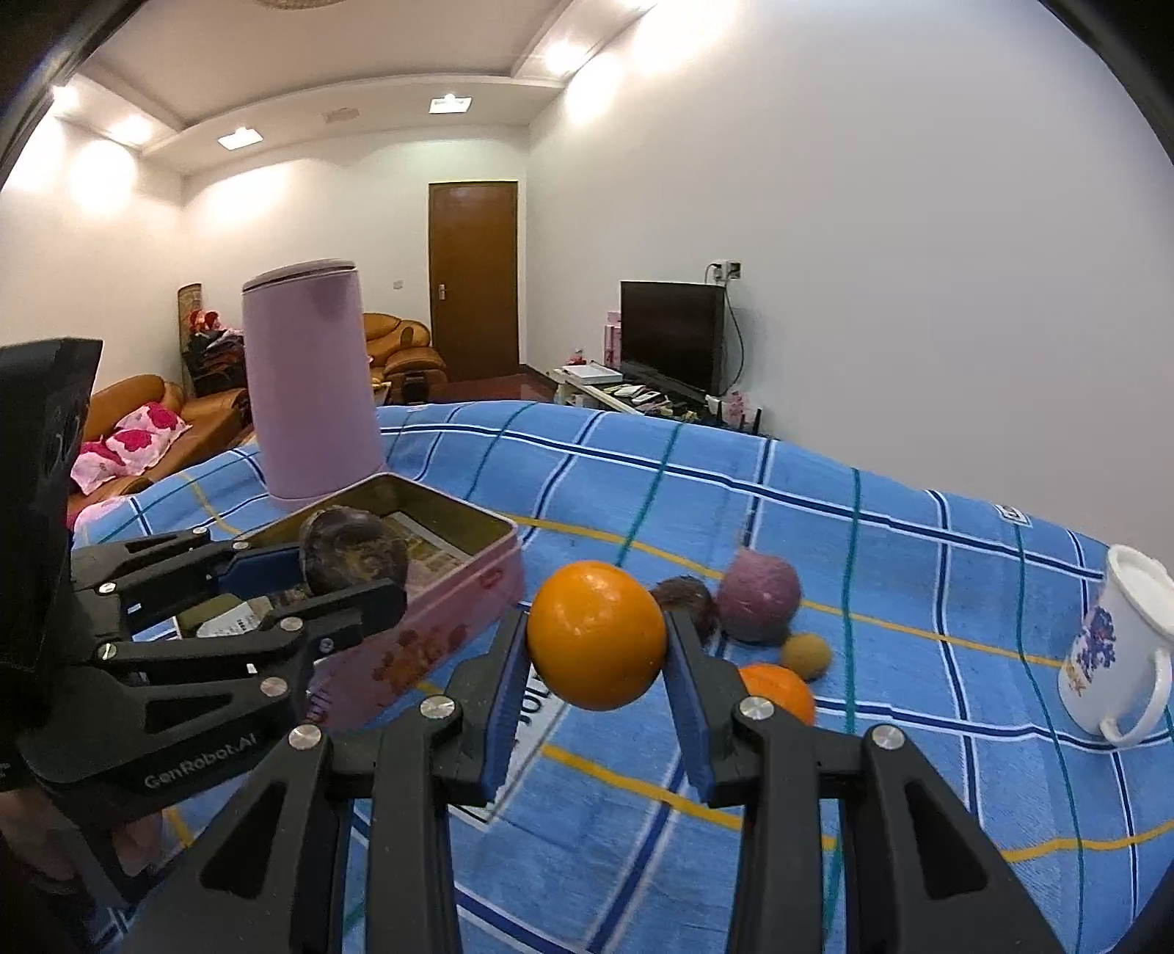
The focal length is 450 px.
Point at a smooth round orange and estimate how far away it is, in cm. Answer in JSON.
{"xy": [596, 641], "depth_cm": 9.9}
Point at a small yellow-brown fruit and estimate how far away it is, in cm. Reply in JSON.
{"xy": [805, 654], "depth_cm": 20.5}
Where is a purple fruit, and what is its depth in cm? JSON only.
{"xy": [760, 594], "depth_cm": 21.8}
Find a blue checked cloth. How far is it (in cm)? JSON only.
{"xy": [947, 607], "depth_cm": 23.7}
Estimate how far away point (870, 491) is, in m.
0.295
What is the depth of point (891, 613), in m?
0.247
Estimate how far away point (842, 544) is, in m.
0.283
